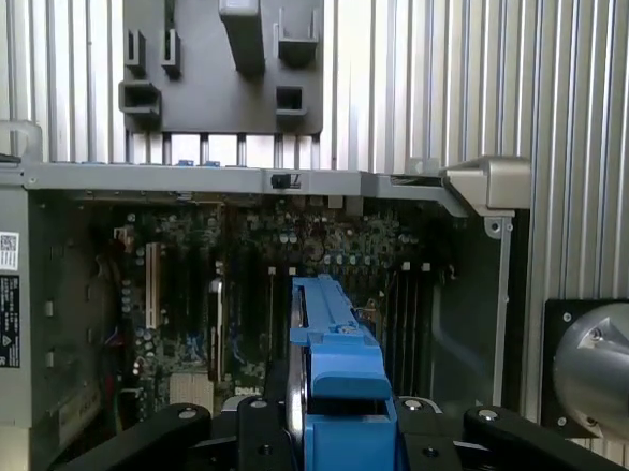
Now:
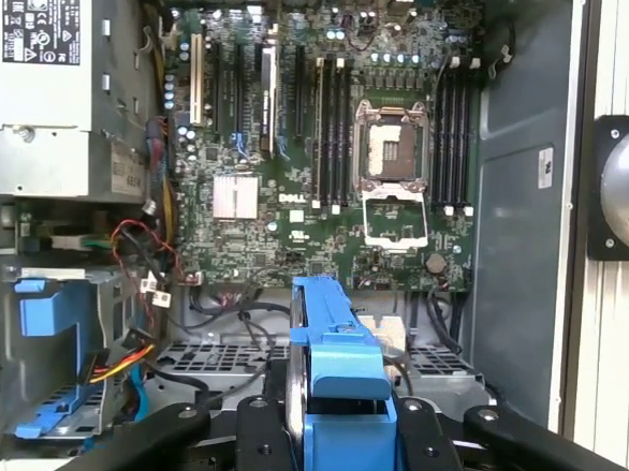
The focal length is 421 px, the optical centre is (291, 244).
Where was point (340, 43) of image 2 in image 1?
[294, 243]
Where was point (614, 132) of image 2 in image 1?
[566, 315]
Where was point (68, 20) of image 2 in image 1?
[7, 326]
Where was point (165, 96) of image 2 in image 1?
[123, 299]
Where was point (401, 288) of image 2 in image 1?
out of view
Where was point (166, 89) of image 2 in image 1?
[123, 294]
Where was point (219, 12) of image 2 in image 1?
[174, 216]
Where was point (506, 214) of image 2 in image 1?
hidden
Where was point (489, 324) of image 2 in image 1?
out of view
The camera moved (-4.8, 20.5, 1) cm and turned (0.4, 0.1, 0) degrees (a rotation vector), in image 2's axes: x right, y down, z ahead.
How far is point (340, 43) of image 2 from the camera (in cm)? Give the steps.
Match in image 1: (294, 243)
Lens distortion: small
With the camera's turn undone = (294, 243) rotated by (-0.4, -0.1, 0) degrees = (293, 246)
Parallax in y = 246 - 43 = 203 px
Pixels from centre = 246 - 244 = 2 px
Depth = (focal length * move down - pixels from centre * move ahead) / parallax = (421 * 20.5 - 2 * 1) / 203 = (8630.5 - 2) / 203 = 8628.5 / 203 = 42.5 cm
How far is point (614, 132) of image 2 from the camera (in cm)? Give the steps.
Match in image 1: (566, 315)
Lens distortion: small
With the camera's turn undone = (566, 315) rotated by (-0.4, -0.1, 0) degrees = (565, 318)
Parallax in y = 318 - 132 = 186 px
Pixels from centre = 318 - 244 = 74 px
Depth = (focal length * move down - pixels from centre * move ahead) / parallax = (421 * 20.5 - 74 * 1) / 186 = (8630.5 - 74) / 186 = 8556.5 / 186 = 46.0 cm
